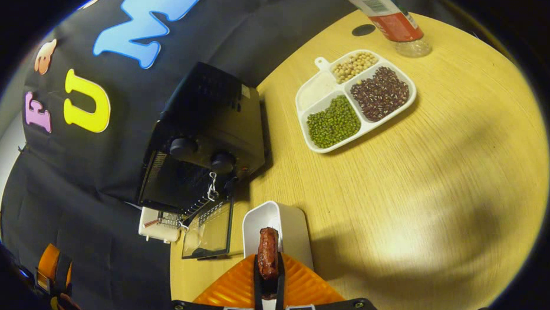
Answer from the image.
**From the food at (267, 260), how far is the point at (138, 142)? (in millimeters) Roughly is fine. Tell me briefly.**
My estimate is 764 mm.

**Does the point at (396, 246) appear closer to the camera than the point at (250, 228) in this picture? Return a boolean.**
True

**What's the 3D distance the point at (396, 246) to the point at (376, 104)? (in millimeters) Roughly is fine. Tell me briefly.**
It comes to 160 mm.

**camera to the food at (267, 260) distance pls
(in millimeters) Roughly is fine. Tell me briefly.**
Around 100 mm.

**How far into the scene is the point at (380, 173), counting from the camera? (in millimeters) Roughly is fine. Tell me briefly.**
Approximately 160 mm.

